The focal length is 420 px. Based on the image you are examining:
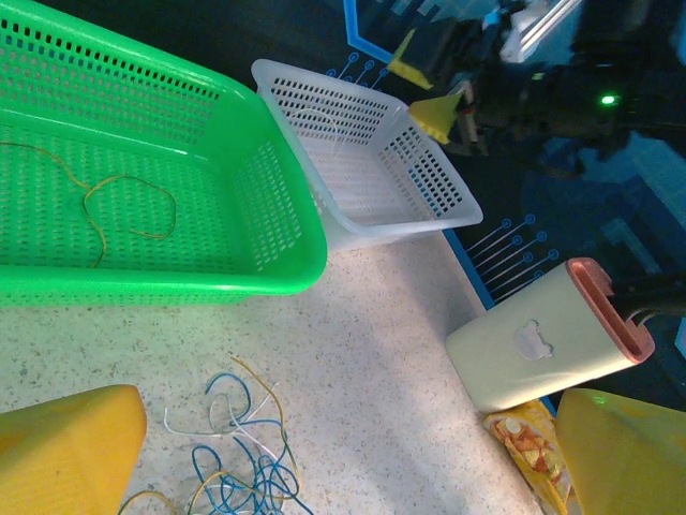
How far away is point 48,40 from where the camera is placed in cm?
35.5

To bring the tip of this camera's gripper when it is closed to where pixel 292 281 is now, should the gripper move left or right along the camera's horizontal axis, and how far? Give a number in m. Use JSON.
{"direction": "left", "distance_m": 0.043}

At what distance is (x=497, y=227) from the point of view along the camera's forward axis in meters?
0.775

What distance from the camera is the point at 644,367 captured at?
1.998 ft

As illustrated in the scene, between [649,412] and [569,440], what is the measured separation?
0.058ft

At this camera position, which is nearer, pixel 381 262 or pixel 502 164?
pixel 381 262

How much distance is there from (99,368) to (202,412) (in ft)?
0.281

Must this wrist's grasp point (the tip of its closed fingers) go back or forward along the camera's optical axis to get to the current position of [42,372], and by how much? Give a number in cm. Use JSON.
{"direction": "forward", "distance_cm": 19.6}

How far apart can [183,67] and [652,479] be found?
0.469m

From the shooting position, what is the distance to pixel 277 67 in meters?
0.519

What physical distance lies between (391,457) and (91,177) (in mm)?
405

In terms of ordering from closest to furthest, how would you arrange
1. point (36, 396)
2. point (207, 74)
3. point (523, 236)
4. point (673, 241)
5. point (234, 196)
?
point (36, 396), point (207, 74), point (234, 196), point (673, 241), point (523, 236)

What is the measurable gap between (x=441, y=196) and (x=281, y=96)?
0.308 m

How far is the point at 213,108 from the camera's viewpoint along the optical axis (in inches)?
18.13

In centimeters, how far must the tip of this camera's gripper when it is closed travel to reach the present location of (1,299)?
28.6

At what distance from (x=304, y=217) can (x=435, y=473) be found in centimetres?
31.1

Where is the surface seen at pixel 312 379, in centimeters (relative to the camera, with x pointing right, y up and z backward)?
(-3.1, -12.4, -42.5)

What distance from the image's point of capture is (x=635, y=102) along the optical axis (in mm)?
289

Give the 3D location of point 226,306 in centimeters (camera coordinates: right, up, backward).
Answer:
(-11.4, -4.9, -41.1)

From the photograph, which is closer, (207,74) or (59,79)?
(59,79)

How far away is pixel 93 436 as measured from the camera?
0.253ft

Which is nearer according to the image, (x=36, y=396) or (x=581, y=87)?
(x=36, y=396)

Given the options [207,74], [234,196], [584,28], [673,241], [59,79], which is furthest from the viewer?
[673,241]

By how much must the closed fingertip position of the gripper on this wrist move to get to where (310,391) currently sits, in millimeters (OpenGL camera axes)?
(-34, -99, -322)

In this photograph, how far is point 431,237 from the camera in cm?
74.6

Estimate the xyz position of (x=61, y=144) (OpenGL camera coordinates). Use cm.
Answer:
(-26.7, 10.7, -39.1)

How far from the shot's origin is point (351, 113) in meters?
0.666
